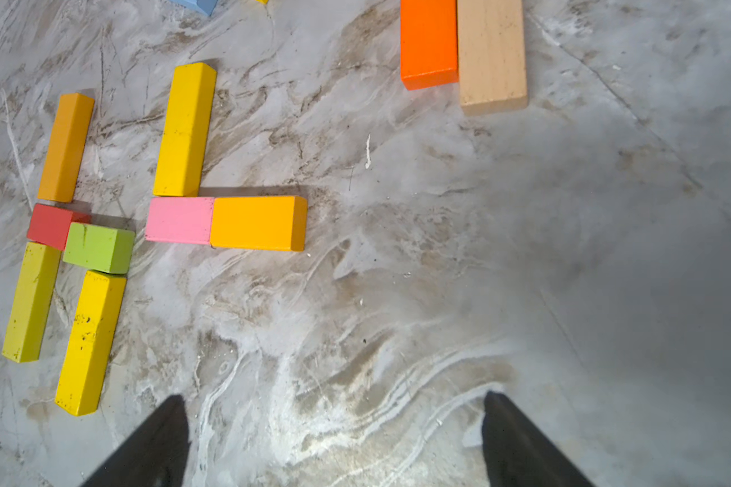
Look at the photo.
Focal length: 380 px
Estimate the pink block @ (177, 223)'s real width, not how big it looks in the image. -> 2.8 centimeters.
Estimate the yellow block @ (177, 176)'s real width, not how big it looks in the image. -> 3.2 centimeters.
Q: distance between the yellow block @ (177, 176) and the pink block @ (177, 223)? -> 3.0 centimeters.
The yellow block @ (177, 176) — how long is it? -> 8.9 centimeters.
